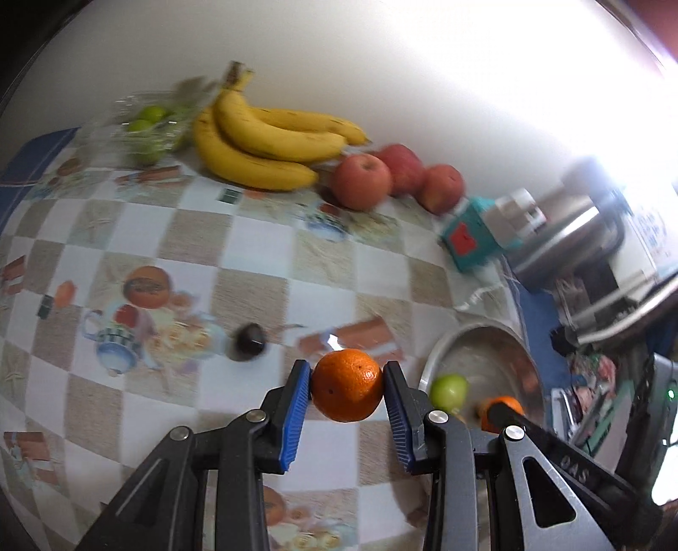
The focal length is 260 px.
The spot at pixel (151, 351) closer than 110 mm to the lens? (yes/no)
No.
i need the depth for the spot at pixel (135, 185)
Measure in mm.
212 mm.
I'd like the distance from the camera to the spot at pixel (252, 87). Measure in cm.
26.3 cm.
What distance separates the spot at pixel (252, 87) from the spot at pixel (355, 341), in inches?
14.5 in.
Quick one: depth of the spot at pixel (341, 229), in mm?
289 mm.
